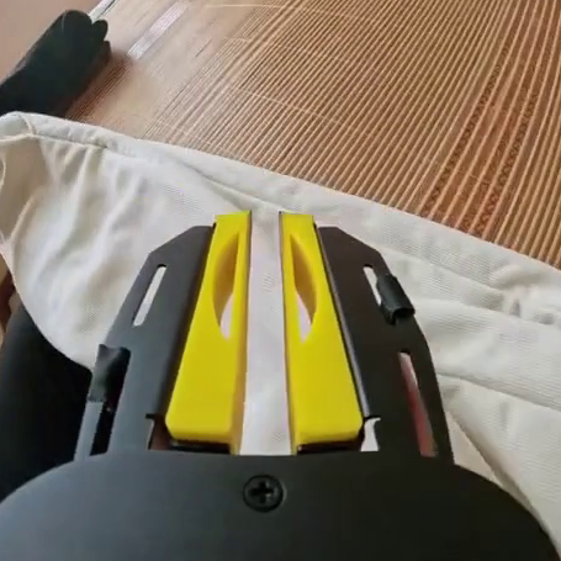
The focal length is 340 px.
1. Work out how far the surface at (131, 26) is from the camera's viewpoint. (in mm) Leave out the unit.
654
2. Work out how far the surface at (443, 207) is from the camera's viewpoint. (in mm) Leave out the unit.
302
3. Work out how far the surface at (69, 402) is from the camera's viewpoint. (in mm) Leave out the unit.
444
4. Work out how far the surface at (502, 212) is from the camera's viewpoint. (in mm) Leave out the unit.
280
